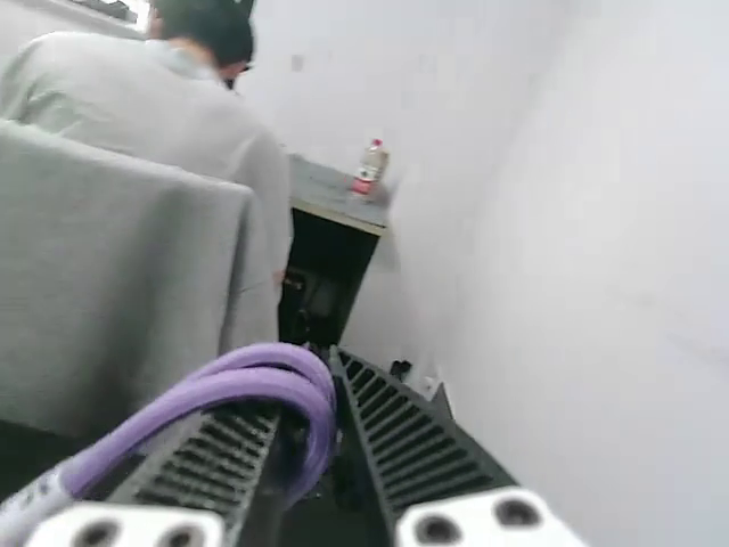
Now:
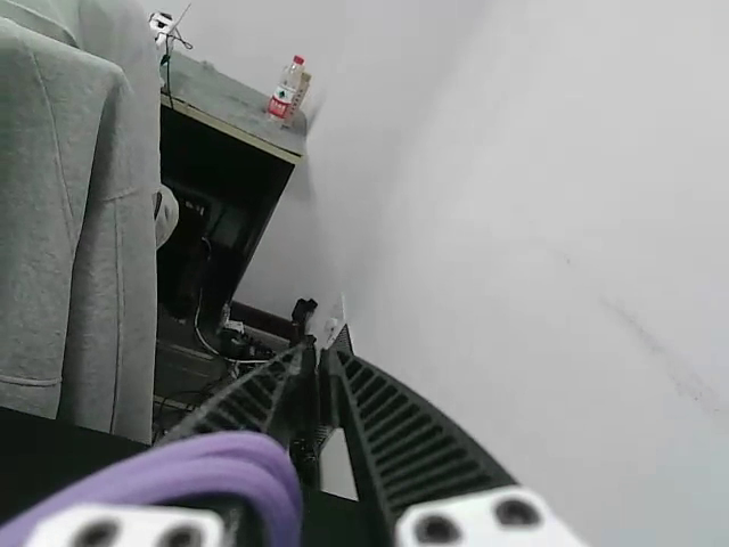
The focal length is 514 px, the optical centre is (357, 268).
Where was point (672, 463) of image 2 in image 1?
out of view
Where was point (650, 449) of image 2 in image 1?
out of view
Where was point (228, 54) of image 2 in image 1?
[315, 145]
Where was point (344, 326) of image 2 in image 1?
[440, 384]
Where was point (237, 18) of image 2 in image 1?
[321, 115]
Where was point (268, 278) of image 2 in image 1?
[362, 343]
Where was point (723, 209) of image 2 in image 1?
out of view
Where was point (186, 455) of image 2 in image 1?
on the gripper
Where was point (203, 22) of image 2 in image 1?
[292, 121]
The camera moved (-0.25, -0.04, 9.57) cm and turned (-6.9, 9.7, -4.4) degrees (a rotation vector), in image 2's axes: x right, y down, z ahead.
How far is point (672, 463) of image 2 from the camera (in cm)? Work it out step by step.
Same point in image 1: out of view, so can't triangulate
Estimated depth ~ 46.5 cm
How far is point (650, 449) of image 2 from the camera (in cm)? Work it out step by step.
Same point in image 1: out of view, so can't triangulate
Estimated depth ~ 48.7 cm
